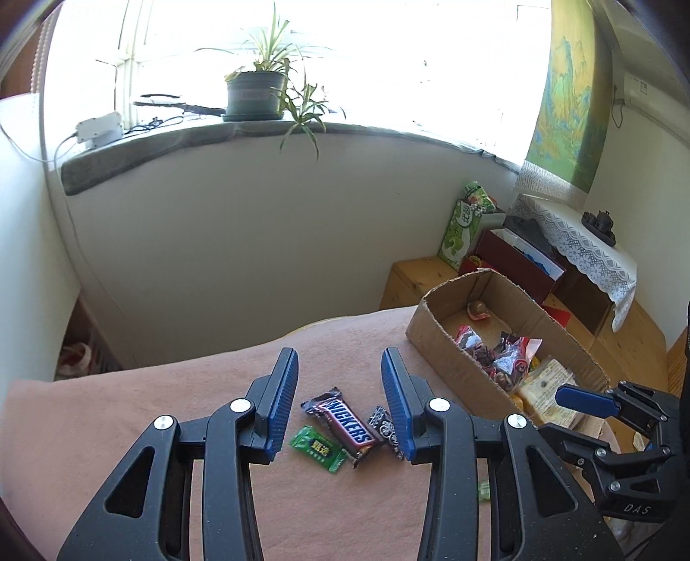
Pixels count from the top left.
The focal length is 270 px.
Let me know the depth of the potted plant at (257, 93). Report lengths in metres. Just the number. 0.421
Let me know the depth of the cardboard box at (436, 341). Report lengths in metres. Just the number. 0.254
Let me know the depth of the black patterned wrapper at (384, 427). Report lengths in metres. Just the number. 0.199
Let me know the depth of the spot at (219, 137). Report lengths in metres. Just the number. 0.431
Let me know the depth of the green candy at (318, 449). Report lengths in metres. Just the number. 0.193
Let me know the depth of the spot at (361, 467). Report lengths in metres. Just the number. 0.189
